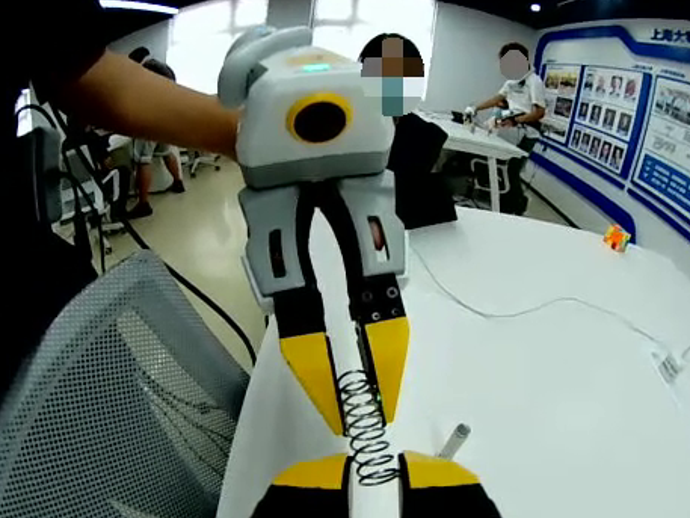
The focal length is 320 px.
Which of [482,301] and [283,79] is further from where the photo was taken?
[482,301]

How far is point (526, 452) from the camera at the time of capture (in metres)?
0.221

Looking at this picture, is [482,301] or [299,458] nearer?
[299,458]

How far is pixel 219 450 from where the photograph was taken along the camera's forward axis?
257 millimetres

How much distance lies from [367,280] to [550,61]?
15.487 feet

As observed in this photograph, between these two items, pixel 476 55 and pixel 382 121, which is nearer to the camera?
pixel 382 121

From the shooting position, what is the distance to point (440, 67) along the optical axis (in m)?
3.737

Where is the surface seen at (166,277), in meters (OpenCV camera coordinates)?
(-0.153, 0.010, 0.244)

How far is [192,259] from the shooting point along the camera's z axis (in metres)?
2.014

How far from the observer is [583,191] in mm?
2587

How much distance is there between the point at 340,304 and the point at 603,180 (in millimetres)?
3187

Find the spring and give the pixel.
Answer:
[363, 434]

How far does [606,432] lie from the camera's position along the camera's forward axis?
222 mm

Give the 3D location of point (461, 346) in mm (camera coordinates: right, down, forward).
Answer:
(135, 100, 344)

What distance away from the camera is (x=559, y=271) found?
0.511m

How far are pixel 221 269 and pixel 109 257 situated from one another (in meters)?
1.138

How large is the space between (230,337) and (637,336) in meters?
1.520

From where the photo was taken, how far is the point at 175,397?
238mm

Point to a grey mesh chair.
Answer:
[85, 429]
